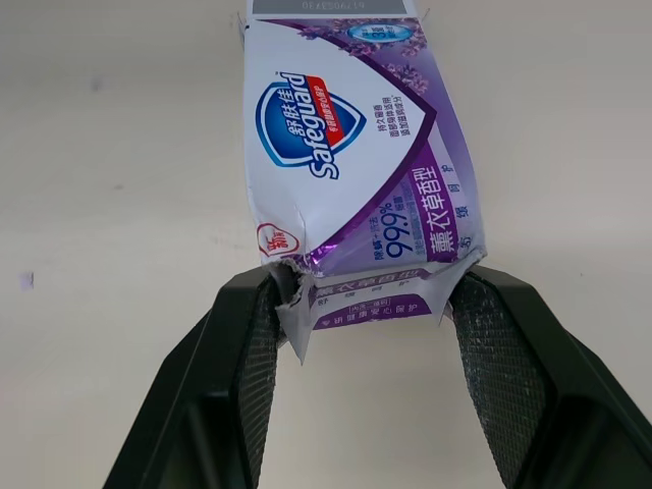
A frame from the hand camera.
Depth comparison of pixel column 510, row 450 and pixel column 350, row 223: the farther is pixel column 350, row 223.
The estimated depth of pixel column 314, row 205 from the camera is 94 mm.
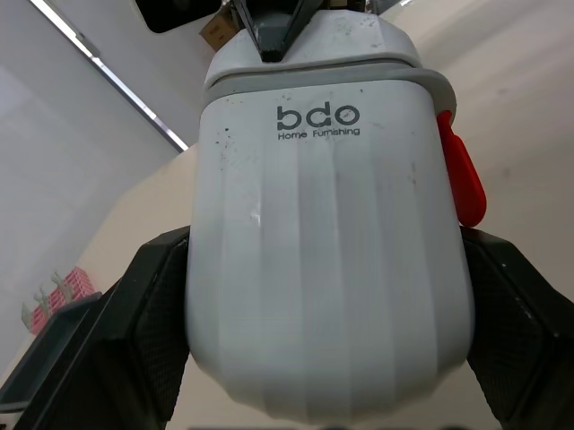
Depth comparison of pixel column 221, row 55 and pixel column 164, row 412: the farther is pixel column 221, row 55.
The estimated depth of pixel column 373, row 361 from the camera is 63 mm.
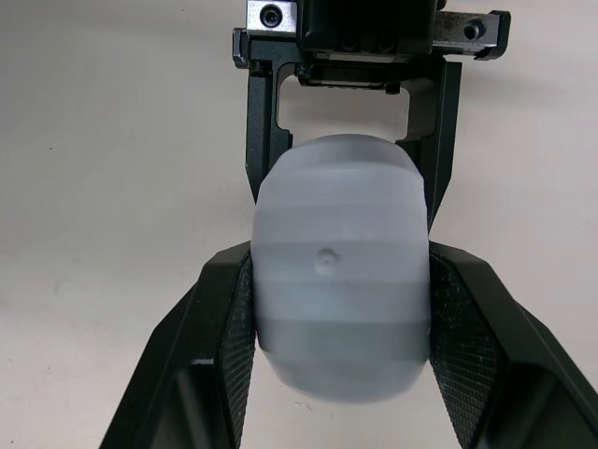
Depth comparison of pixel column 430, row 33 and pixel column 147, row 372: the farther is pixel column 430, row 33.
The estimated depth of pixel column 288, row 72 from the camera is 124 mm.
